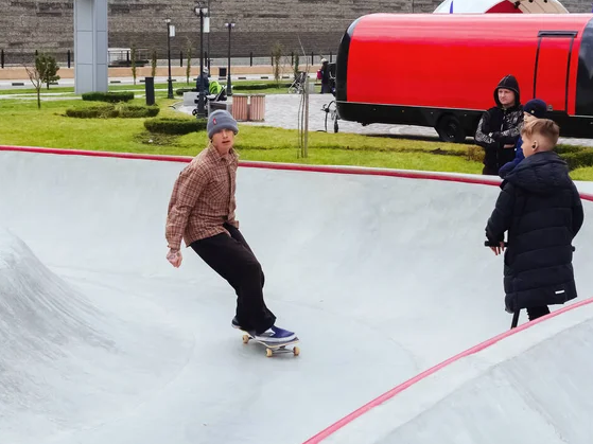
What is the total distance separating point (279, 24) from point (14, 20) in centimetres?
1728

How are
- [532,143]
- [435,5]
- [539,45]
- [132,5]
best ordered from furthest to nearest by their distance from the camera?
[435,5] → [132,5] → [539,45] → [532,143]

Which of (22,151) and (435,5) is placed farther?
(435,5)

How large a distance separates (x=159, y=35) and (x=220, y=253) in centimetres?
4970

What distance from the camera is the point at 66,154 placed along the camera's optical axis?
11093 millimetres

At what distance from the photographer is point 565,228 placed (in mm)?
5679

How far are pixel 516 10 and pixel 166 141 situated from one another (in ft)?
72.9

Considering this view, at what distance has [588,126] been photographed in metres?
18.1

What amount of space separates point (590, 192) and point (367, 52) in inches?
480

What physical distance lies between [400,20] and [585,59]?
4050mm

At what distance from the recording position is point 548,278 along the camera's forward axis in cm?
559

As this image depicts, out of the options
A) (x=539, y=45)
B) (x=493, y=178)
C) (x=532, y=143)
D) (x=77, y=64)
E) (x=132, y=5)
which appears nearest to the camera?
(x=532, y=143)

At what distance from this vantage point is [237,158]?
22.1 ft

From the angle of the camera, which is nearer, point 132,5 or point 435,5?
point 132,5

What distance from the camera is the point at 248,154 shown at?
17.8 meters

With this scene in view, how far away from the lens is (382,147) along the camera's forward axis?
19217mm

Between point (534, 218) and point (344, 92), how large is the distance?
52.1 ft

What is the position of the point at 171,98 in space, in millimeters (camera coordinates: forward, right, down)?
(33385, -4179, -4144)

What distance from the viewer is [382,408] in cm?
298

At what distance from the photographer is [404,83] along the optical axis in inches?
792

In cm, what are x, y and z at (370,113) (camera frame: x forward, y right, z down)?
(2095, 155, -226)

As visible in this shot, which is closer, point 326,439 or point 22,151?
point 326,439

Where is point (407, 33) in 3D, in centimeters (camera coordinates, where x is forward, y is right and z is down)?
(1980, 220, -373)
